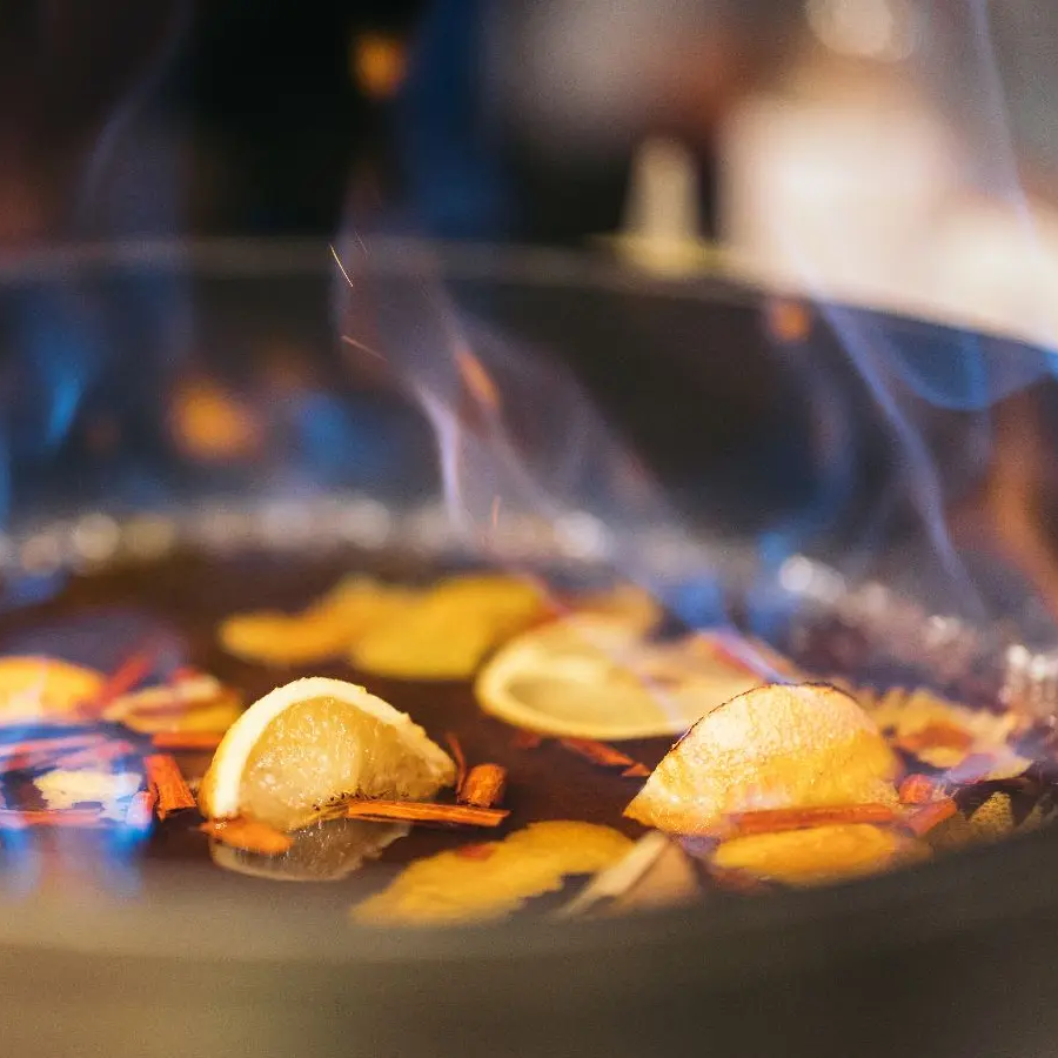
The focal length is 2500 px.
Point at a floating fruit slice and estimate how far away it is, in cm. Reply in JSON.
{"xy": [604, 682], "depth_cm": 50.8}
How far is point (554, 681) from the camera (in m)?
0.508
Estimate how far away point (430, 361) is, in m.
0.609
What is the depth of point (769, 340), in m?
0.570
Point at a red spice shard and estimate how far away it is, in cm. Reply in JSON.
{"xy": [8, 754], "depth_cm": 46.8}
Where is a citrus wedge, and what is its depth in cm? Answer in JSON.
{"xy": [768, 761], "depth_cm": 42.7}
